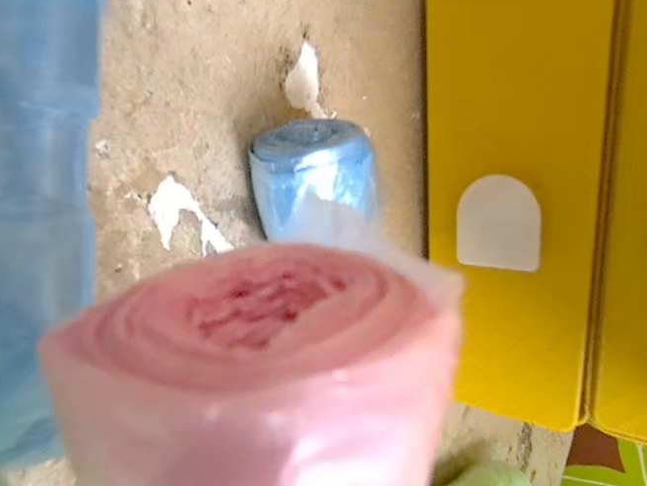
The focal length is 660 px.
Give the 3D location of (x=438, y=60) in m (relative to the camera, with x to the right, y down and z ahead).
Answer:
(0.046, -0.069, 0.294)

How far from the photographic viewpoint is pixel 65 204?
0.121 metres

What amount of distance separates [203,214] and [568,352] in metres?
0.178

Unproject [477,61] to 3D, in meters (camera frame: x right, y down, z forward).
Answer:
(0.060, -0.066, 0.284)

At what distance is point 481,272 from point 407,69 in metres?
0.088

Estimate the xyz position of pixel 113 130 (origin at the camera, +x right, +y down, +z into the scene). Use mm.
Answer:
(-54, -26, 167)

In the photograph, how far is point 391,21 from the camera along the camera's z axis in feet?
0.917

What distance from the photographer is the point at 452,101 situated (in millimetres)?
294

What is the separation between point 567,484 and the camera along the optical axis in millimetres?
718

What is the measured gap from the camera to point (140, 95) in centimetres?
17.3

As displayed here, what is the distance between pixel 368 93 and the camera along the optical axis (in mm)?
270

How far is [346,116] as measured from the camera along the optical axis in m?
0.257

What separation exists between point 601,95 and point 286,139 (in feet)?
0.420

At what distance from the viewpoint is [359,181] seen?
0.647ft

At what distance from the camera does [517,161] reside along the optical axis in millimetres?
284
